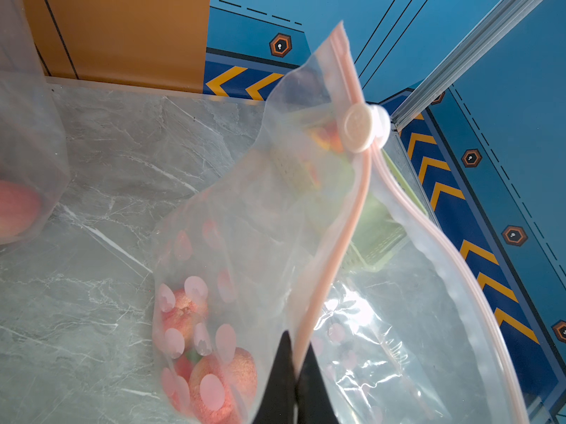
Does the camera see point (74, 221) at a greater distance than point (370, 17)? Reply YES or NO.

NO

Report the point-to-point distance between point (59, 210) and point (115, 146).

0.116 m

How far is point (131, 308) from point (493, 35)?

0.846 m

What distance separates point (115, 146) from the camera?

0.389 m

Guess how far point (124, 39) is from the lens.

0.389 m

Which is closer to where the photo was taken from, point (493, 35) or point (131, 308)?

point (131, 308)

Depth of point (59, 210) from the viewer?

0.333 m

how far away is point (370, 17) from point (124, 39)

0.434 m

